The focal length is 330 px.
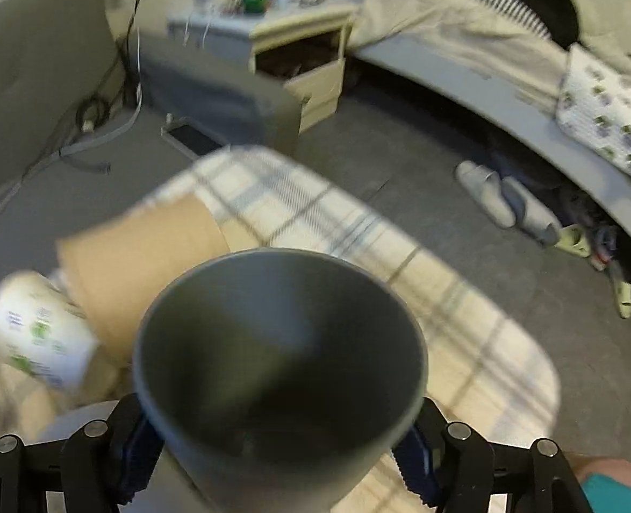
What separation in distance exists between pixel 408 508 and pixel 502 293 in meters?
0.861

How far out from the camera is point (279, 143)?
55.4 centimetres

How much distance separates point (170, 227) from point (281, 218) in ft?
0.383

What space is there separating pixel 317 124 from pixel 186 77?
2.239ft

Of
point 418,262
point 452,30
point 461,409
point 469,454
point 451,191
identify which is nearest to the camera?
point 469,454

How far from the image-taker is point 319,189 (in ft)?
0.962

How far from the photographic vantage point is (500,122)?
0.889 meters

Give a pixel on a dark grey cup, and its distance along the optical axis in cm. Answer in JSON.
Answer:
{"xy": [278, 372], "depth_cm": 12.5}

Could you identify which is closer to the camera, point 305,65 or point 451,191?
point 305,65

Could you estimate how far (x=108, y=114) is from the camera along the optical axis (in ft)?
2.180

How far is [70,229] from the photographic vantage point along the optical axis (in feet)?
1.565

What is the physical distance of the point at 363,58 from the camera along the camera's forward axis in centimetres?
105.8

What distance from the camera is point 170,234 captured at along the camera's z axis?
0.165 m

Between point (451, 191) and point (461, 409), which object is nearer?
point (461, 409)

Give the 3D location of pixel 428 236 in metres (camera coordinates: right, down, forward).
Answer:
(0.334, -0.062, 0.943)

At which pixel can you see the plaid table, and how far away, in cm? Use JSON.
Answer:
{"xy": [482, 362], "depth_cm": 21.5}

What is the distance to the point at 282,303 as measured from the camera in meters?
0.114

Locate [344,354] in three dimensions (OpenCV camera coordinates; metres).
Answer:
(0.011, 0.035, 0.116)

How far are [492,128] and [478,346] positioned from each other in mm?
1295
